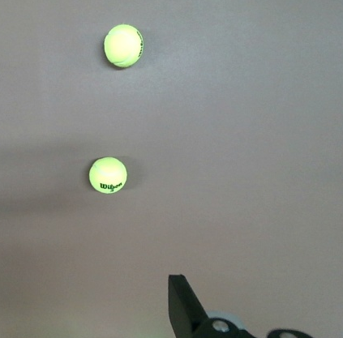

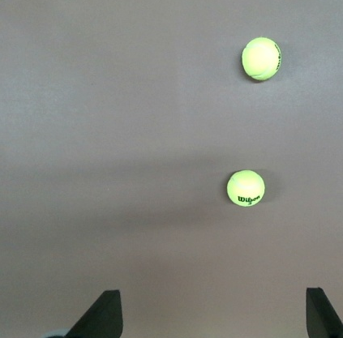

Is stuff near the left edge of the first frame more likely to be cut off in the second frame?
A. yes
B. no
B.
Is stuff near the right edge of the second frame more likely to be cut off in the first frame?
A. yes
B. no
B.
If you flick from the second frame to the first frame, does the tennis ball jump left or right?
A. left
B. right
A.
